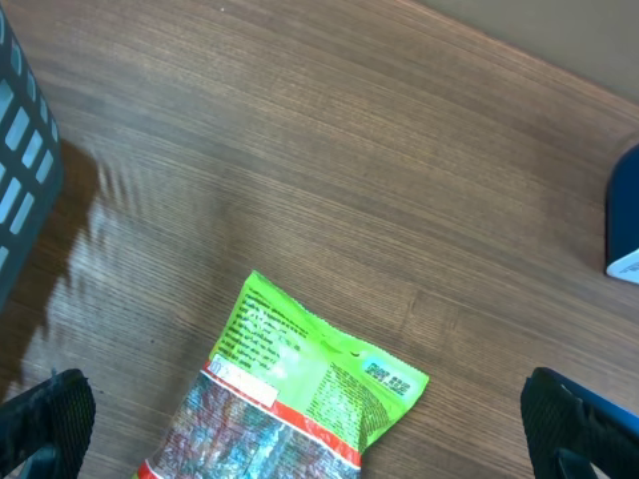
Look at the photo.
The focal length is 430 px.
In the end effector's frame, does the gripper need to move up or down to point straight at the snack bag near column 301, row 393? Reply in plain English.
You'd move down.

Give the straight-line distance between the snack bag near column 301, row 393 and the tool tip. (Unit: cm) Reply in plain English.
Approximately 18.7 cm.

